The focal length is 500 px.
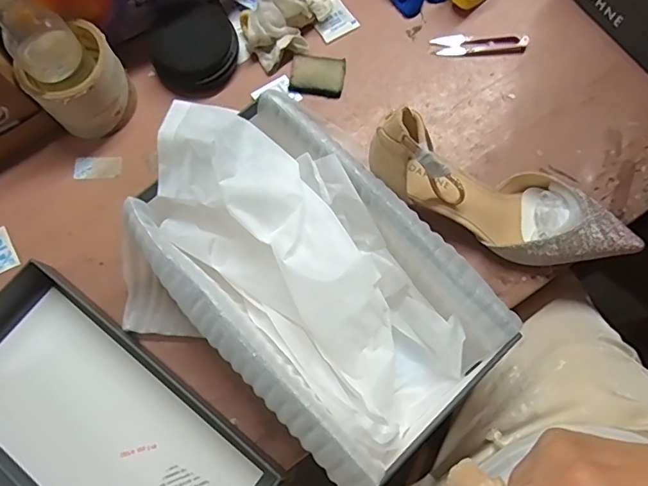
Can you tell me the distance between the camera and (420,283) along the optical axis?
43.2 cm

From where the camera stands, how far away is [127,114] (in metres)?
0.539

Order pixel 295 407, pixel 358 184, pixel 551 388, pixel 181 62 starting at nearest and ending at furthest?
pixel 295 407 < pixel 358 184 < pixel 551 388 < pixel 181 62

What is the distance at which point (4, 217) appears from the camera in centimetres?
51.6

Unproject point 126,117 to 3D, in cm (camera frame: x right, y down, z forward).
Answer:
(-21.2, -13.5, 53.9)

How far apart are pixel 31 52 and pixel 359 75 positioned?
322 mm

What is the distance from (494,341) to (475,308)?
0.097ft

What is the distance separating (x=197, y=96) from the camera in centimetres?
55.8

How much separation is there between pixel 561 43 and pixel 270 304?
0.433m

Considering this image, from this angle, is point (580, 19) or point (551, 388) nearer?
point (551, 388)

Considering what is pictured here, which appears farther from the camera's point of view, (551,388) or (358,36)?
(358,36)

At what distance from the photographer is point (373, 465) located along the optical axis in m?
0.366

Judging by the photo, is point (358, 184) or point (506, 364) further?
point (506, 364)

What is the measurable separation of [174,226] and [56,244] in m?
0.159

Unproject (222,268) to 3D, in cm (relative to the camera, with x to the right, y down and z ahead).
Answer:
(-9.0, 2.2, 44.3)

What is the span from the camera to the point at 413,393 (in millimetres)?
436

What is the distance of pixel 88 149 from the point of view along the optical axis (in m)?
0.536

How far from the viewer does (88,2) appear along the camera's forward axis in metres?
0.495

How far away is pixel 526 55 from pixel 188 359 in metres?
0.475

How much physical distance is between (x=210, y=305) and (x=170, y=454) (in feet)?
0.525

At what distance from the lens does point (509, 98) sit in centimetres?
53.8

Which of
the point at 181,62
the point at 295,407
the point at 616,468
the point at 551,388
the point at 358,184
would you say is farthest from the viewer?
the point at 181,62

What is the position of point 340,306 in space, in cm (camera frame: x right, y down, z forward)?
(1.3, 4.8, 38.5)
